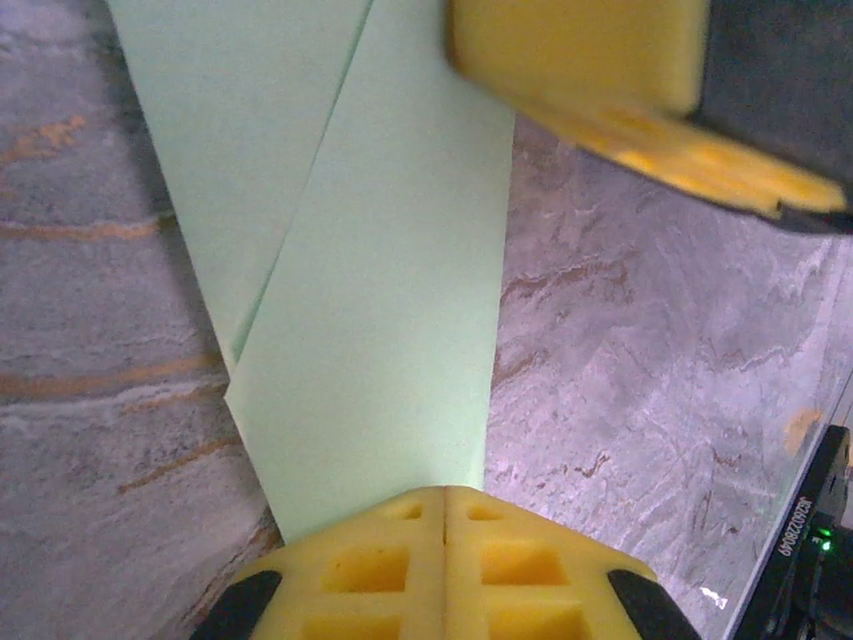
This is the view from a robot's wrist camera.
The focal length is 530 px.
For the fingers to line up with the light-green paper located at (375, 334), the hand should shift 1 centimeter left.
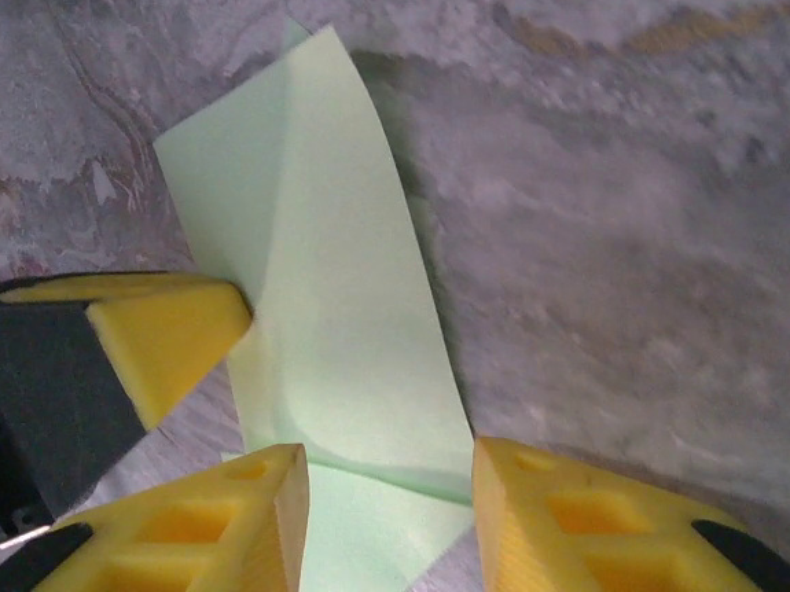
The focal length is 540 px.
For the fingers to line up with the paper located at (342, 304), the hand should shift 1 centimeter left.
